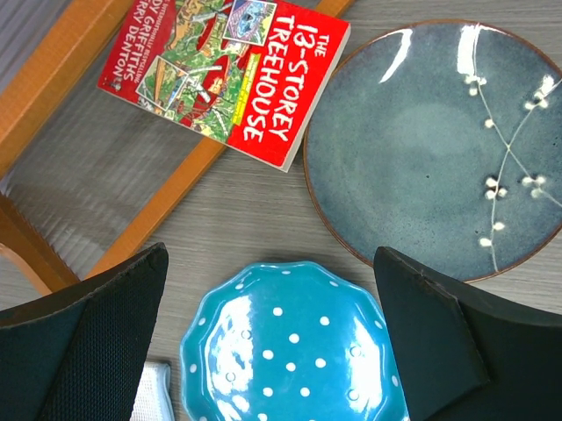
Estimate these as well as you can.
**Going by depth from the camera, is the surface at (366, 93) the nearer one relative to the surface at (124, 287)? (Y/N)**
N

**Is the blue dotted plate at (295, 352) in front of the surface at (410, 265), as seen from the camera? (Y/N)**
N

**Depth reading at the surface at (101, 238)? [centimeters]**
34.4 cm

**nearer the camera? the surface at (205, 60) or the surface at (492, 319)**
the surface at (492, 319)

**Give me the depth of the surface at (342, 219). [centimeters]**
28.7 cm

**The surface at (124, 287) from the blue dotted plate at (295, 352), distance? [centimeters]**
22.6 cm

